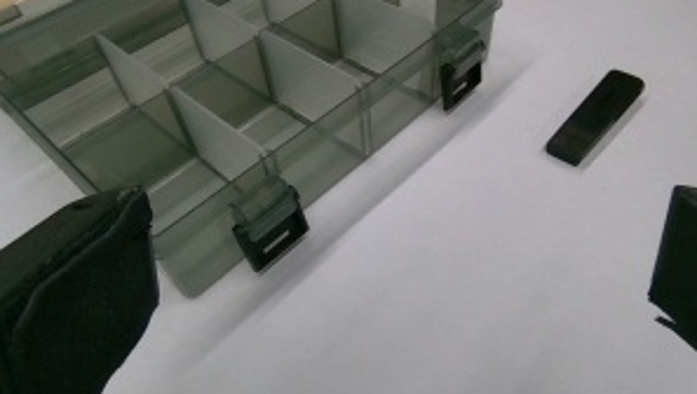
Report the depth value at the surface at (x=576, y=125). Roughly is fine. roughly 0.22 m
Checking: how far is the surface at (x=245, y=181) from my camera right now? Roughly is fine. roughly 0.17 m
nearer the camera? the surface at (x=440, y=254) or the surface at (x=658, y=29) the surface at (x=440, y=254)
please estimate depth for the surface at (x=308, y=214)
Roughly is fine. roughly 0.21 m
